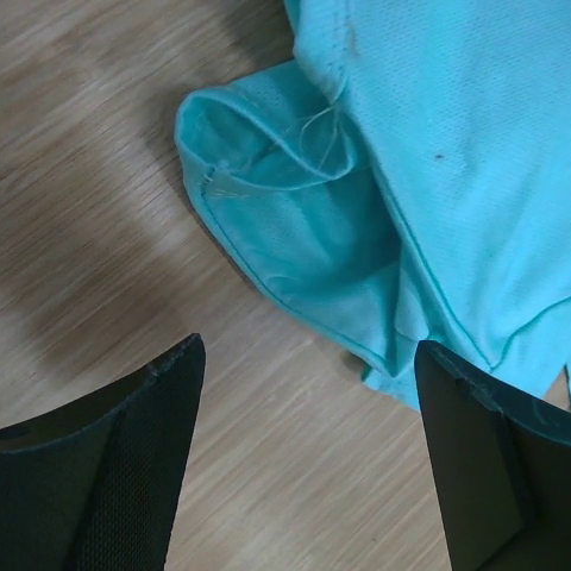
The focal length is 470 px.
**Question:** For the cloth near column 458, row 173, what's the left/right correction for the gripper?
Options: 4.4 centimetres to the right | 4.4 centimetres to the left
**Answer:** 4.4 centimetres to the right

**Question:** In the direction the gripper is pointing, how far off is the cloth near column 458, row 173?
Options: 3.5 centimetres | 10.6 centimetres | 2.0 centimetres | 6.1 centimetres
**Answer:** 3.5 centimetres

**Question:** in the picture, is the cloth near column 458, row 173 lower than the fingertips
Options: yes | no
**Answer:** no

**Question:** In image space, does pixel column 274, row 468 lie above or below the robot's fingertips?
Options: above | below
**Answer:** below

